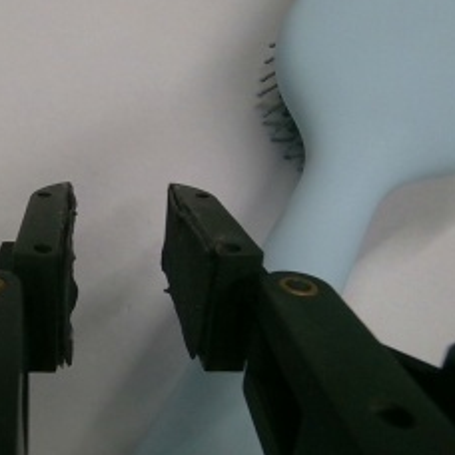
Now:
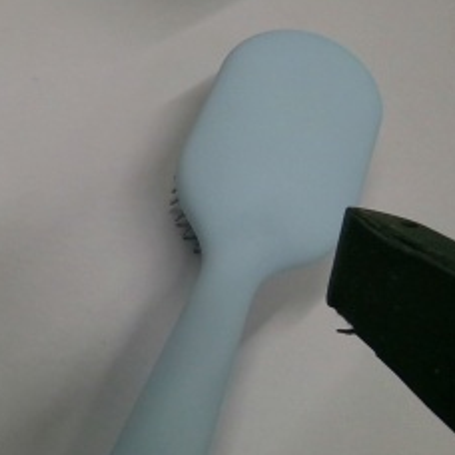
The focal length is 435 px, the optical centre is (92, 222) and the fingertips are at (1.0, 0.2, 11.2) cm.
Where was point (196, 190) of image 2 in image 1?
[304, 77]
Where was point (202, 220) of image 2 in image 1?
[312, 113]
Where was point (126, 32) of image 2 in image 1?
out of view
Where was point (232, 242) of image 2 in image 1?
[354, 140]
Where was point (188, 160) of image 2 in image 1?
[291, 42]
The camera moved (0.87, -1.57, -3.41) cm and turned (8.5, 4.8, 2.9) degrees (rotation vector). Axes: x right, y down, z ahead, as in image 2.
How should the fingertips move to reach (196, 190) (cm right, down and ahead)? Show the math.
Same point in image 1: (304, 77)
Lens distortion: small
Without the rotation = (304, 77) rotated by (-8.5, -4.8, -2.9) degrees = (248, 141)
Parallax in x = 248 - 196 = 52 px
Pixels from centre = 248 - 92 = 156 px
Depth = (focal length * move right - pixels from centre * move ahead) / parallax = (435 * 0.87 - 156 * (-3.41)) / 52 = (378.45 - (-531.96)) / 52 = 910.41 / 52 = 17.5 cm
Right of the camera = (x - centre x) * depth / focal length = (196 - 92) * 17.5 / 435 = 4.2 cm
Down from the camera = (y - centre y) * depth / focal length = (190 - 222) * 17.5 / 435 = -1.3 cm
Offset = (right, down, depth) - fingertips = (4.2, -1.3, 17.5) - (1.0, 0.2, 11.2) = (3.2, -1.5, 6.3) cm
Between the fingers? no
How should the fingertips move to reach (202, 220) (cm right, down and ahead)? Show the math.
Same point in image 1: (312, 113)
Lens distortion: small
Without the rotation = (312, 113) rotated by (-8.5, -4.8, -2.9) degrees = (259, 173)
Parallax in x = 259 - 202 = 57 px
Pixels from centre = 259 - 92 = 167 px
Depth = (focal length * move right - pixels from centre * move ahead) / parallax = (435 * 0.87 - 167 * (-3.41)) / 57 = (378.45 - (-569.47)) / 57 = 947.92 / 57 = 16.6 cm
Right of the camera = (x - centre x) * depth / focal length = (202 - 92) * 16.6 / 435 = 4.2 cm
Down from the camera = (y - centre y) * depth / focal length = (220 - 222) * 16.6 / 435 = -0.1 cm
Offset = (right, down, depth) - fingertips = (4.2, -0.1, 16.6) - (1.0, 0.2, 11.2) = (3.2, -0.3, 5.4) cm
Between the fingers? no
